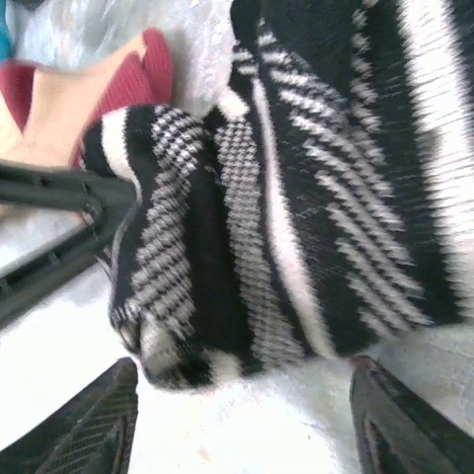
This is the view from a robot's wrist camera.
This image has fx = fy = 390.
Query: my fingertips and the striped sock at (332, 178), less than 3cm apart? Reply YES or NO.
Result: NO
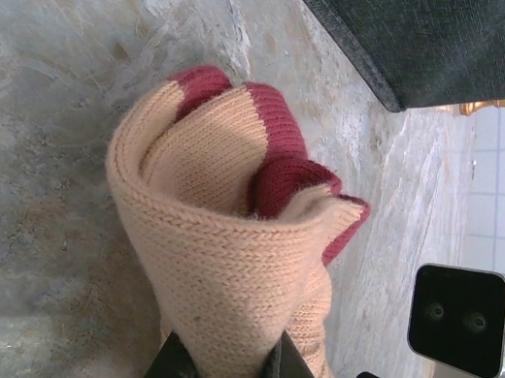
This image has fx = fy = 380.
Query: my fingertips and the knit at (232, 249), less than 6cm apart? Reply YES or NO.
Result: YES
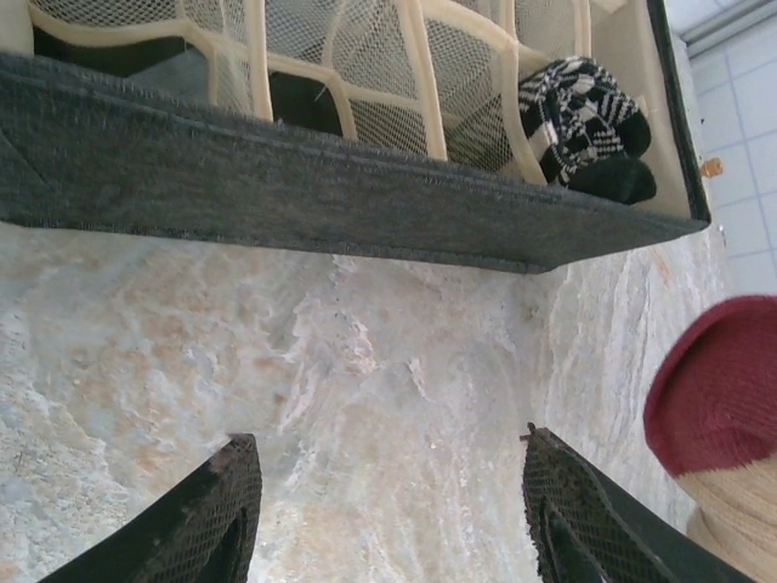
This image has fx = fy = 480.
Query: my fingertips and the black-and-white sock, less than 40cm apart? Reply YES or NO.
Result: YES
